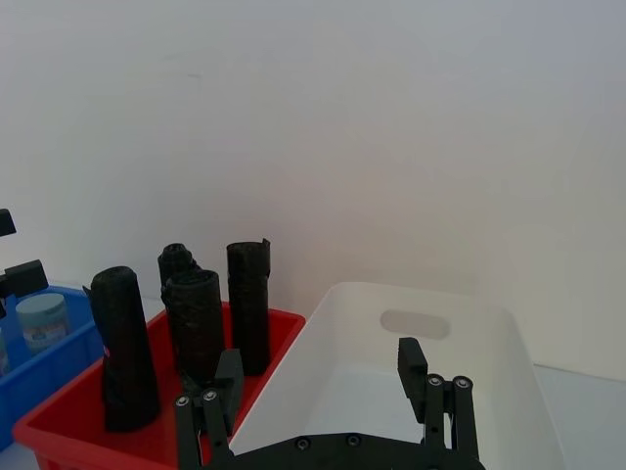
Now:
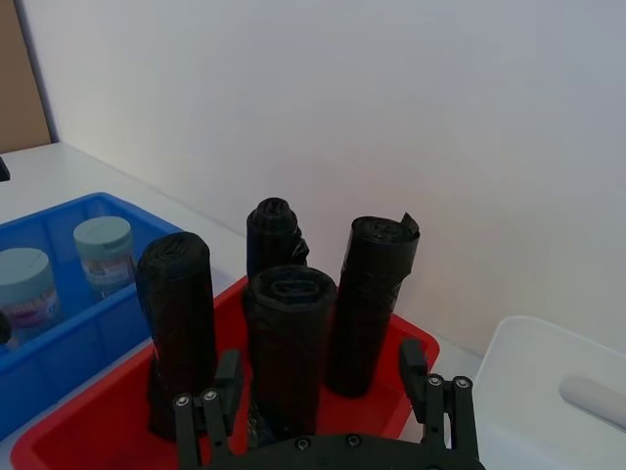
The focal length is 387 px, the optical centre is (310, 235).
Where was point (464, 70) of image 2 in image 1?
[279, 149]
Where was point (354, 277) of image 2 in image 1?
[235, 280]
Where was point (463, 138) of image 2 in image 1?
[291, 188]
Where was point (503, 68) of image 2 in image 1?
[299, 144]
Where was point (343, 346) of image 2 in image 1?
[241, 334]
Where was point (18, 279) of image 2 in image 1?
out of view
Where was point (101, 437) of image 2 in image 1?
[70, 430]
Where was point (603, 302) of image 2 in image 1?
[397, 268]
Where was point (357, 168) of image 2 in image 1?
[232, 223]
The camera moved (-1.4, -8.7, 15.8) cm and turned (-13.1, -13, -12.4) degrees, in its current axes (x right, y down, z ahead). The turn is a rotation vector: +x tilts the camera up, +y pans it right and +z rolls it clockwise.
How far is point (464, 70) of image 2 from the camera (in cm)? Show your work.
Same point in image 1: (279, 149)
Lens distortion: small
With the camera's turn undone = (279, 149) rotated by (13.1, 13, 12.4) degrees = (400, 52)
Parallax in x = 400 − 464 = -64 px
Pixels from centre = 400 − 310 = 90 px
Depth = (focal length × move right − pixels from centre × move ahead) ÷ parallax = (387 × (-1.4) − 90 × 15.8) ÷ (-64) = (-541.8 − 1422) ÷ (-64) = -1963.8 ÷ (-64) = 30.7 cm
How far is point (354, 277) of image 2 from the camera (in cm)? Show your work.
Same point in image 1: (235, 280)
Lens distortion: small
With the camera's turn undone = (235, 280) rotated by (13.1, 13, 12.4) degrees = (325, 184)
Parallax in y = 184 − 277 = -93 px
Pixels from centre = 184 − 235 = -51 px
Depth = (focal length × move down − pixels from centre × move ahead) ÷ parallax = (387 × (-8.7) − (-51) × 15.8) ÷ (-93) = (-3366.9 − (-805.8)) ÷ (-93) = -2561.1 ÷ (-93) = 27.5 cm
